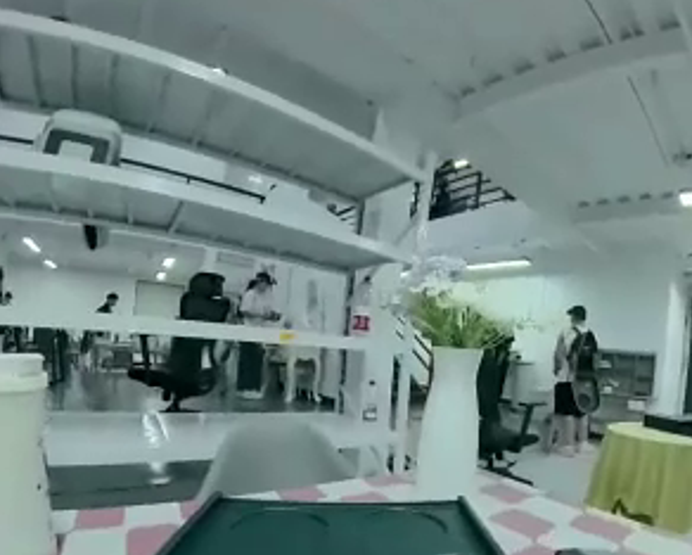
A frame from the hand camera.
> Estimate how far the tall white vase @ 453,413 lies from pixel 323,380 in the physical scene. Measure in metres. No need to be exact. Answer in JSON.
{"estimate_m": 3.7}
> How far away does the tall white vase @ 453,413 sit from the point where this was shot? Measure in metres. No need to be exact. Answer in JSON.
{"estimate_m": 0.5}
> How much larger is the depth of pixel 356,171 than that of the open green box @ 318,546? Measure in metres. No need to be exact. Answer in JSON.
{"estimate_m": 1.7}
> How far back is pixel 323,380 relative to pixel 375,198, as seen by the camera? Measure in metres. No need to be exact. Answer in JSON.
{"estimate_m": 1.8}
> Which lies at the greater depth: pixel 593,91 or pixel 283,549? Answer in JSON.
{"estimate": "pixel 593,91"}
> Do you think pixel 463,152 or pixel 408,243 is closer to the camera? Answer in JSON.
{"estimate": "pixel 408,243"}
